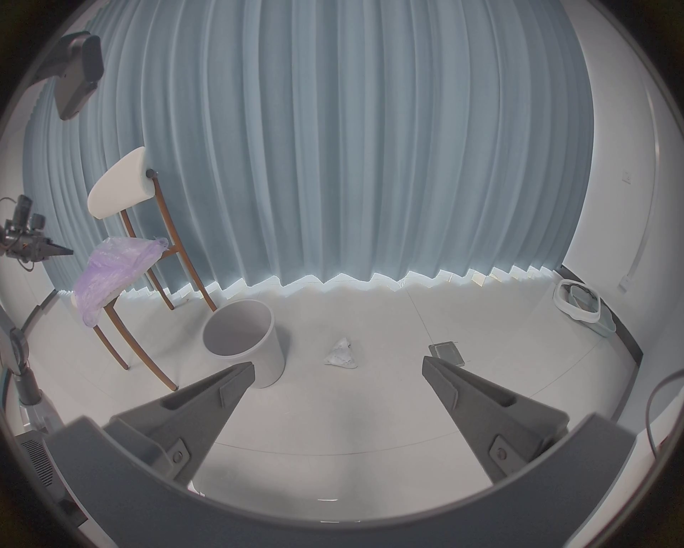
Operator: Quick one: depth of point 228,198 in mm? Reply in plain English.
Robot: Point 228,198 sits about 676 mm away.
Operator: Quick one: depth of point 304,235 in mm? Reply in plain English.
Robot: Point 304,235 sits about 867 mm away.
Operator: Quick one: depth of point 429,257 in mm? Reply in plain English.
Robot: Point 429,257 sits about 893 mm away.
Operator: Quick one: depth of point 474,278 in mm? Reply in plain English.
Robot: Point 474,278 sits about 916 mm away.
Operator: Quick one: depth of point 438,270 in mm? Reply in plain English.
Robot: Point 438,270 sits about 920 mm away.
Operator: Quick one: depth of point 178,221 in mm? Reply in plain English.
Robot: Point 178,221 sits about 724 mm away.
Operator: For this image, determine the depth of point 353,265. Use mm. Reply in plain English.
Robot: Roughly 950 mm.
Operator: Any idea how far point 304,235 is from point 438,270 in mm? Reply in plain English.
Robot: Looks like 712 mm.
